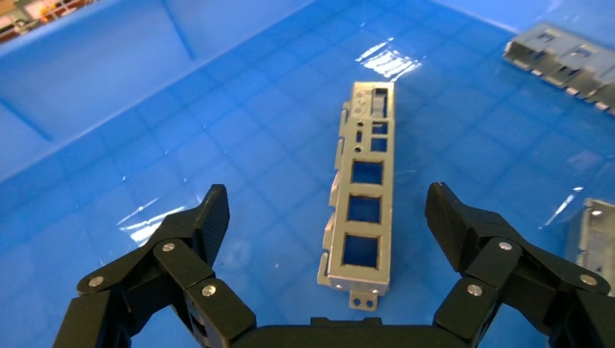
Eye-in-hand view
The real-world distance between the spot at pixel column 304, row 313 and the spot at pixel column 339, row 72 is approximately 8.4 inches.
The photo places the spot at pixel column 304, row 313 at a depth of 7.4 inches.
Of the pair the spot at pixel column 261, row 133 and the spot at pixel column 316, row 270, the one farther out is the spot at pixel column 261, row 133.
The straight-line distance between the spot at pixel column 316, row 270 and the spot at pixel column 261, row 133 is 4.9 inches.
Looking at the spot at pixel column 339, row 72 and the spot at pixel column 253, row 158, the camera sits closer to the spot at pixel column 253, row 158.
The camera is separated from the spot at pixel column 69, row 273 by 8.6 inches.
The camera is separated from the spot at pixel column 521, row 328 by 6.7 inches.
